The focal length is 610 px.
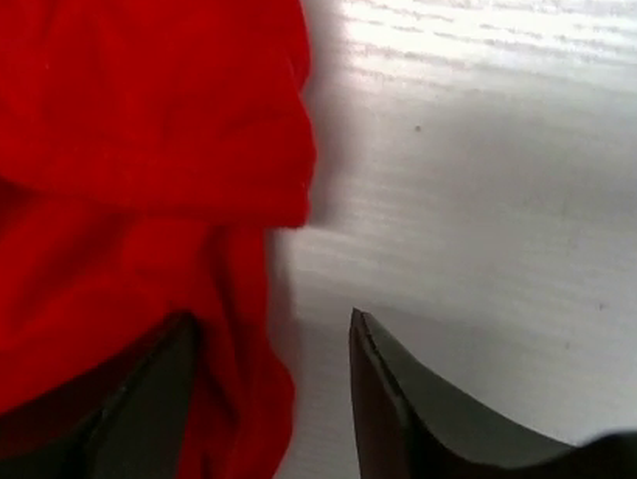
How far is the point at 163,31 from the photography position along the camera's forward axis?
0.376 ft

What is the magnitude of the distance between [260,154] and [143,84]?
2.6cm

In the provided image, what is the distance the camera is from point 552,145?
13.9 centimetres

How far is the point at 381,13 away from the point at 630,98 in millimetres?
58

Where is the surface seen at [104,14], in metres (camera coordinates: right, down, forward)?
(-0.040, -0.042, 0.113)

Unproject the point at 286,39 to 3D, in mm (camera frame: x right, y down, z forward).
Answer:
(-7, -41, 125)

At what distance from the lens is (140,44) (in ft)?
0.375

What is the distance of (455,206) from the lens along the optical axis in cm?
14.7

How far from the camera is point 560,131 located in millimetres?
138

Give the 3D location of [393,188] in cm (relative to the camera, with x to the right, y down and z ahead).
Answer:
(1.8, -1.2, 15.0)

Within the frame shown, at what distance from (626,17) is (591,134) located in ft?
0.081

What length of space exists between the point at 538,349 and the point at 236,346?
0.244ft

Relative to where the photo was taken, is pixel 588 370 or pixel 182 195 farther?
pixel 588 370

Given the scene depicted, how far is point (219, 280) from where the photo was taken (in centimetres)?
14.8

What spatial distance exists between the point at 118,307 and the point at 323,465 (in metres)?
0.076

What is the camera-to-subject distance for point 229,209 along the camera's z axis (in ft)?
0.411

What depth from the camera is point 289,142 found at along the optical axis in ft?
0.414

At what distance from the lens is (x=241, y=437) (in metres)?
0.155

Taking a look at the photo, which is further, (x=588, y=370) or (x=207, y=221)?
(x=588, y=370)

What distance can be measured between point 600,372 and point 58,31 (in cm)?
14.1
